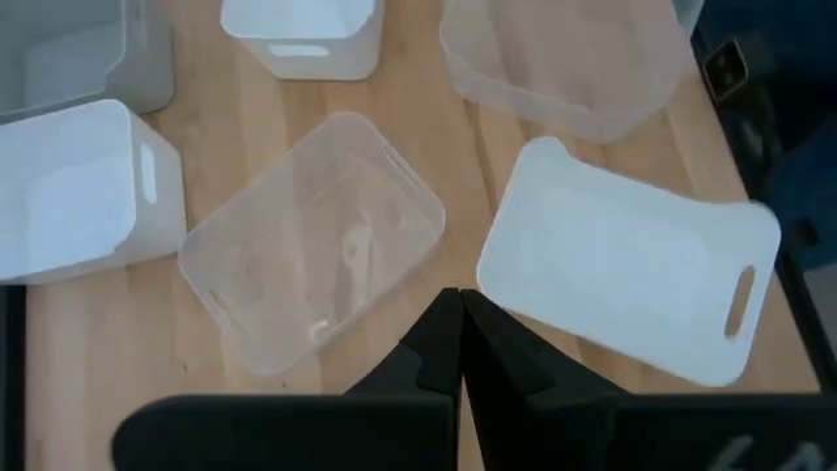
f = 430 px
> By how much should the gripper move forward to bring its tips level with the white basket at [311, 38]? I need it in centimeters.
Estimated 31.9 cm.
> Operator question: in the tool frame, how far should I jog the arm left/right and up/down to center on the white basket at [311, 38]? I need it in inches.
It's 4.3 in left and 3.8 in up in the gripper's frame.
